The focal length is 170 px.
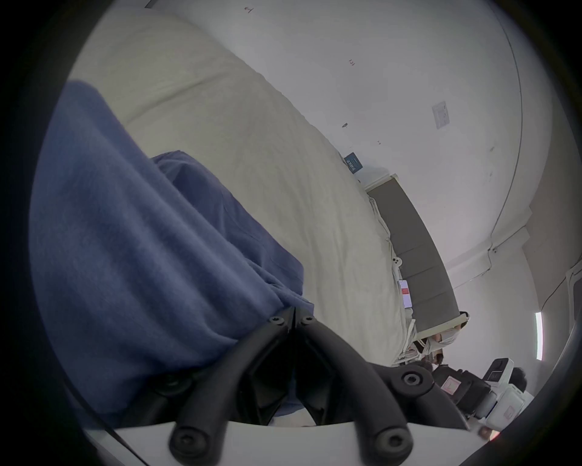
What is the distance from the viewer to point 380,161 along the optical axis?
120.0 centimetres

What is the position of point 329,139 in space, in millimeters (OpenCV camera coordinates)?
(268, -653, 1063)

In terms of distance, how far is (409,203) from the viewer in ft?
3.414

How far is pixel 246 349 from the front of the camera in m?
0.064

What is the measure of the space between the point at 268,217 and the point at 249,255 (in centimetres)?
6.3

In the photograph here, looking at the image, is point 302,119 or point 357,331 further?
point 302,119

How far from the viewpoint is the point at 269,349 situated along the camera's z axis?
0.225 feet

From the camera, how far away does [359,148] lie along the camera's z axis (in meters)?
1.116

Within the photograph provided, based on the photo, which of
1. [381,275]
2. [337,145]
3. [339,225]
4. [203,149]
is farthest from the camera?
[337,145]

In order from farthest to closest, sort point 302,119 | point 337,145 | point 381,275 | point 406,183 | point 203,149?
1. point 406,183
2. point 337,145
3. point 302,119
4. point 381,275
5. point 203,149

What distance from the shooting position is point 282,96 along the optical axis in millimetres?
712

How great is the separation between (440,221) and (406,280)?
170.0 cm

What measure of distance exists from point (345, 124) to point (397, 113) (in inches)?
16.26

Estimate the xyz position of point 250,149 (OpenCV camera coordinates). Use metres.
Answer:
(-0.056, -0.114, 0.213)

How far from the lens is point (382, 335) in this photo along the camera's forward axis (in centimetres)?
33.0

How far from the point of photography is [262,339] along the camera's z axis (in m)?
0.072

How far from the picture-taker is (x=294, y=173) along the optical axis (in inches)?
11.07

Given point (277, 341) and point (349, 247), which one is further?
point (349, 247)

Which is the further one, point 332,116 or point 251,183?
point 332,116

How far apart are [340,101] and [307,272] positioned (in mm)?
1119

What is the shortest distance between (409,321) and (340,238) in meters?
0.652

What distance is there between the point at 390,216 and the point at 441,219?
1.461 m

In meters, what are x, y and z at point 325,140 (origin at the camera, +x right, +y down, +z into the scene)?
(0.204, -0.549, 0.915)
